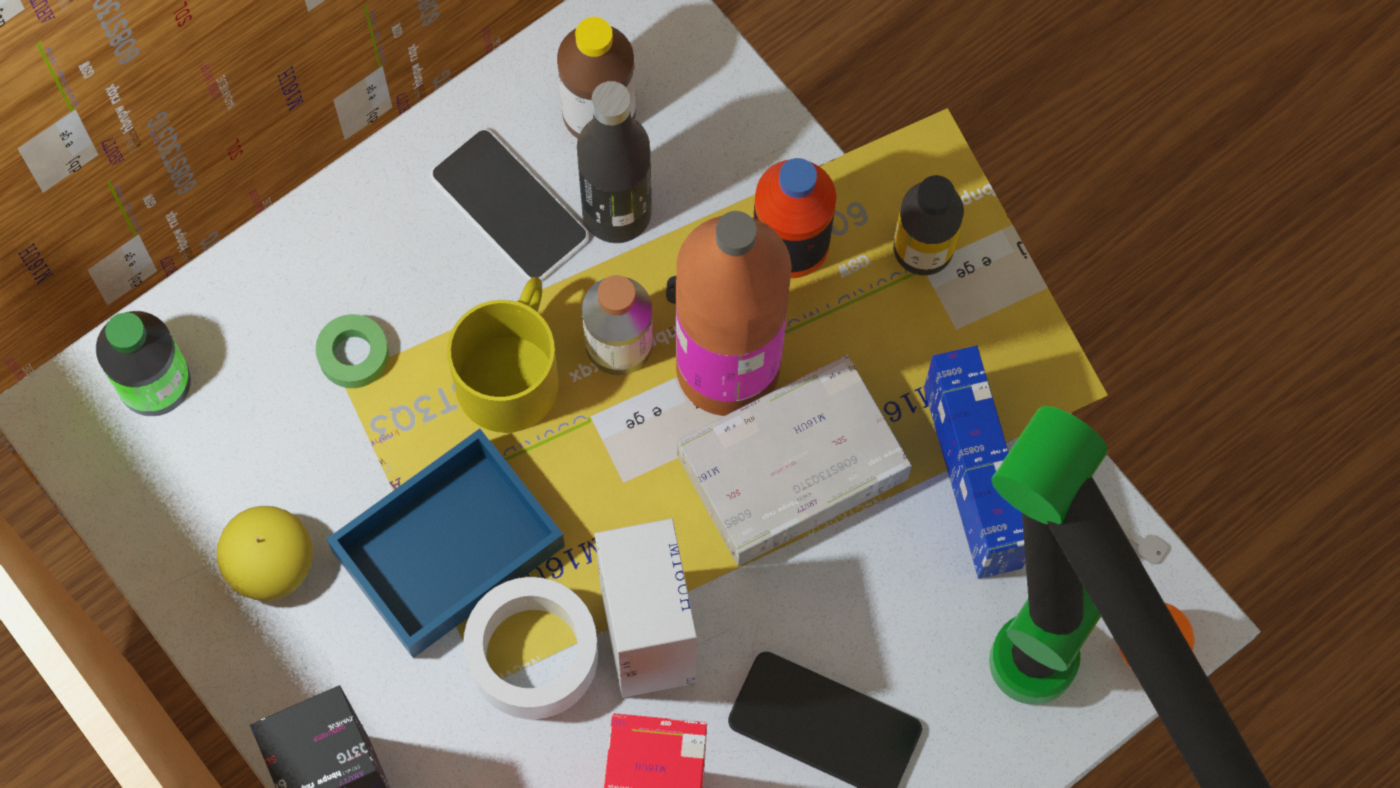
1. Along the viewing direction, how far away is the bottle at pixel (591,67) (cm)? Round it. Say it as you would aloud.
two hundred twenty-three centimetres
2. Depth of the point at (566,574) from the viewer (cm)? Round it. Say it as you would aloud.
two hundred twenty-two centimetres
3. Is the distance from the camera to the point at (1000,470) greater than the distance to the box at pixel (974,459)? Return a boolean.
false
4. Measure the phone at pixel (824,723) to the box at pixel (974,459), straight line. Use cm. Round it. Say it as you would aloud.
twenty-four centimetres
5. Along the camera's depth axis, how much farther is the point at (853,70) than the point at (890,483) (cm)? Round it. Say it as you would aloud.
one hundred thirteen centimetres
6. closest to cam between the point at (383,5) and the phone at pixel (824,723)?
the phone at pixel (824,723)
7. depth of the point at (879,422)
Use cm. Round it. Say it as you would aloud.
two hundred twenty-two centimetres
